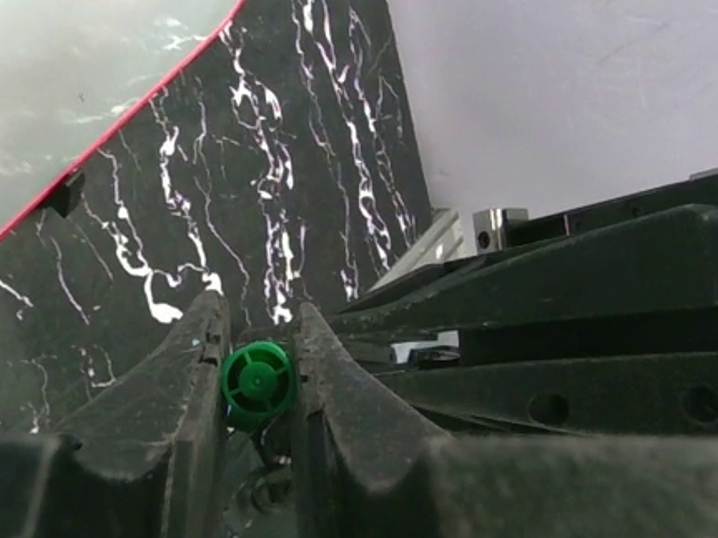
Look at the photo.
Quick one: depth of pixel (599, 166) in mm? Tell me briefly. Looking through the camera, pixel (599, 166) is about 703 millimetres away.
Is it more than 1000 millimetres from the camera to pixel (256, 15)? True or false? false
So how far is pixel (54, 223) from pixel (256, 15) in mm? Tell me briefly. Pixel (54, 223) and pixel (256, 15) are 235 millimetres apart.
i need the depth for pixel (712, 55)
Measure in mm. Tell me briefly. The distance from the camera to pixel (712, 55) is 618 millimetres.
Find the distance between pixel (373, 196) and the camera. Measure in mm. Tell me briefly. The camera is separated from pixel (373, 196) by 663 millimetres.
how far past pixel (54, 223) is pixel (707, 112), depth-wise
Measure in mm. Tell me briefly. Measured from the camera, pixel (707, 112) sits behind pixel (54, 223) by 274 millimetres.
Please verify whether the lens is less than 400 millimetres from pixel (627, 301). True or false? true
